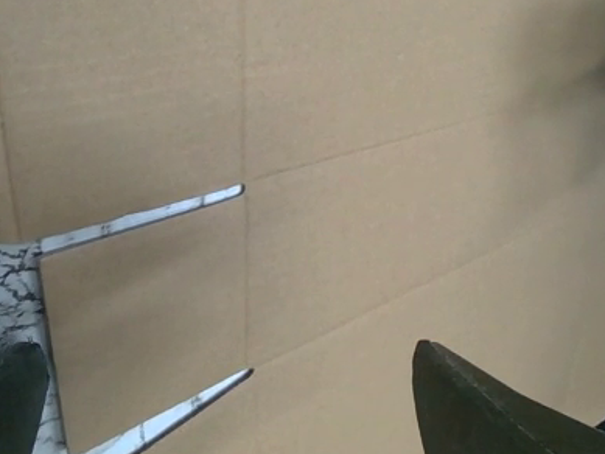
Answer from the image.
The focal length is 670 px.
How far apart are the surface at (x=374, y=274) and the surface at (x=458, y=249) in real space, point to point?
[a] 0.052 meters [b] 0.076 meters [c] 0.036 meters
[a] 0.052 meters
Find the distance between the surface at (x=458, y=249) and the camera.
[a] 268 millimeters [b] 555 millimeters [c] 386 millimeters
[a] 268 millimeters
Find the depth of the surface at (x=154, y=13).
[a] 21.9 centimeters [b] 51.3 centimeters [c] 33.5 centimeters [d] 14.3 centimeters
[d] 14.3 centimeters
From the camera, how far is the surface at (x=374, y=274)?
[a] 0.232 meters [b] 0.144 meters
[a] 0.232 meters
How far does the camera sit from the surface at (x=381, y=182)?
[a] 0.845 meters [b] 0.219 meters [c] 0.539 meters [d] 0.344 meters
[b] 0.219 meters
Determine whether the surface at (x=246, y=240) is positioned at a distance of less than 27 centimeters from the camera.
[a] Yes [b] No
[a] Yes
